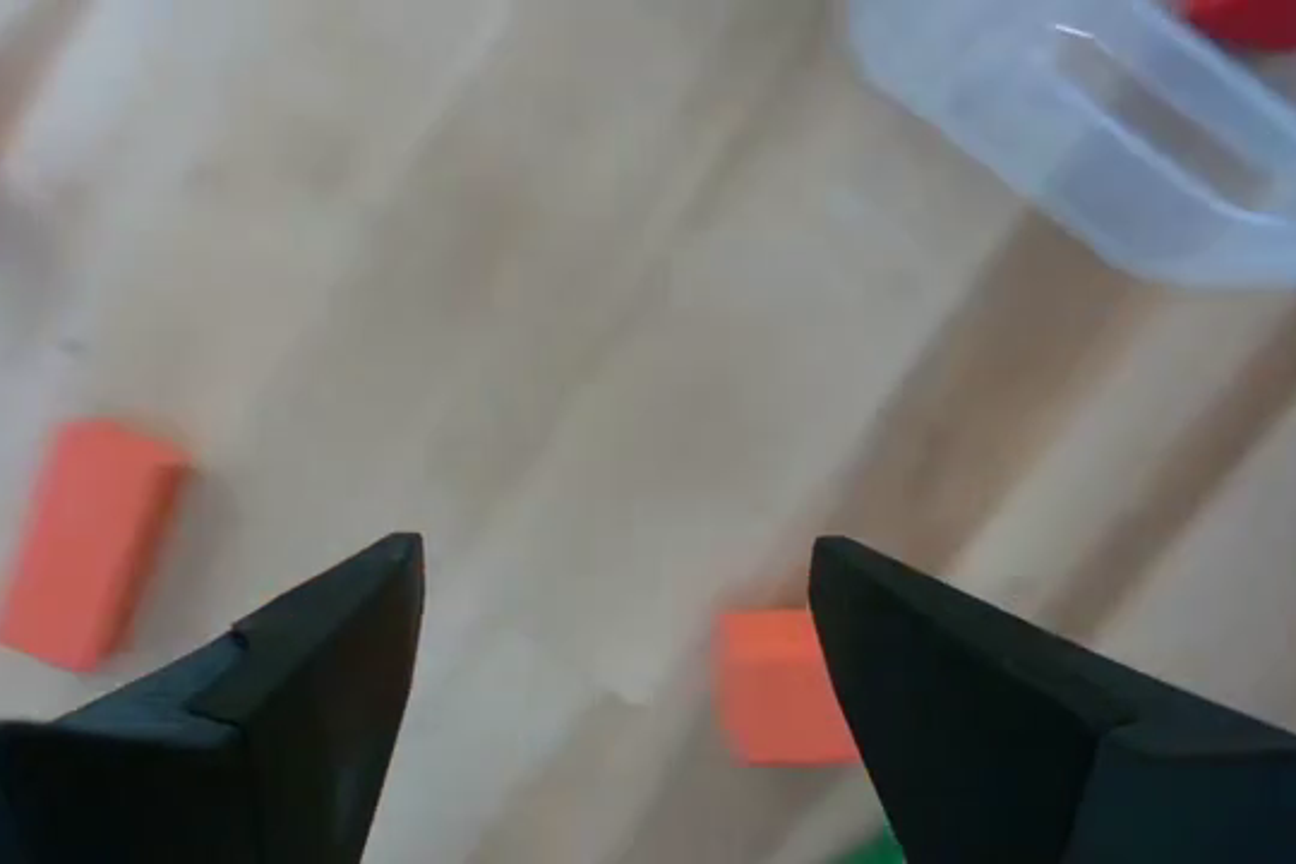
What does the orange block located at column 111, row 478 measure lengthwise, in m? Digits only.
0.064
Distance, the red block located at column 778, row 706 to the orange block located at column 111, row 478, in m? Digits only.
0.175
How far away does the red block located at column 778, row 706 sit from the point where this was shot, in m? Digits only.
0.187
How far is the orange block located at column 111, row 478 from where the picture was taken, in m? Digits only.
0.194
